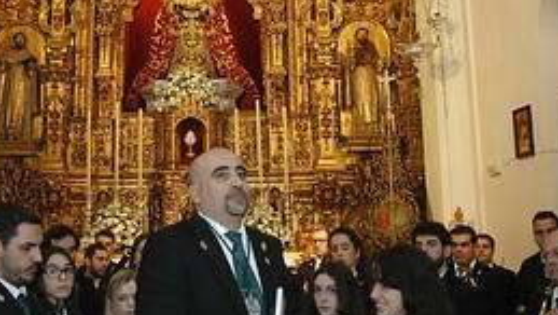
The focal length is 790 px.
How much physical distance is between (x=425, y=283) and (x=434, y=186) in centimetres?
720

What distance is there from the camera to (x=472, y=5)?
9.56 metres

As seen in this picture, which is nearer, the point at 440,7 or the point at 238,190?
the point at 238,190

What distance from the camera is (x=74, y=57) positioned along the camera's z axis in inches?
454

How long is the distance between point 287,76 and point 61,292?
854 cm

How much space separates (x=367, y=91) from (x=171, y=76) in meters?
2.89

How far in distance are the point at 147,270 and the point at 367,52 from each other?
940 cm

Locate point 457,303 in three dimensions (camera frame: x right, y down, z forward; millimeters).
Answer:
(1166, 963, 5372)

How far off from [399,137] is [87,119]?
4479 millimetres

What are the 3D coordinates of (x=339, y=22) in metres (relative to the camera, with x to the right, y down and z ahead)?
(0.86, -1.98, 11.79)

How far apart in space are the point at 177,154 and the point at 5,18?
128 inches

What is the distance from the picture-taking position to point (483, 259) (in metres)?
7.46

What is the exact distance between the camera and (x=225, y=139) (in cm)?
1165

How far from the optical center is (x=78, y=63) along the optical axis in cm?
1156

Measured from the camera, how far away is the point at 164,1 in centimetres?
1281

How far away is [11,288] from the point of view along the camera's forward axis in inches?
117

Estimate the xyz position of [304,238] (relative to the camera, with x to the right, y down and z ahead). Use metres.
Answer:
(0.33, 1.10, 10.87)

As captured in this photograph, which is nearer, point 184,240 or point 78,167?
point 184,240

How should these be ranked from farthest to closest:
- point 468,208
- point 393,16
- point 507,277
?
point 393,16, point 468,208, point 507,277

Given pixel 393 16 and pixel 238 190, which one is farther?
pixel 393 16

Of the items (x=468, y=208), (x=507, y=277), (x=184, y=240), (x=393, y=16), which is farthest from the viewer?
(x=393, y=16)

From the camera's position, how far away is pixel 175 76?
11.7 metres

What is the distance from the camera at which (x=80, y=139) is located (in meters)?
11.3
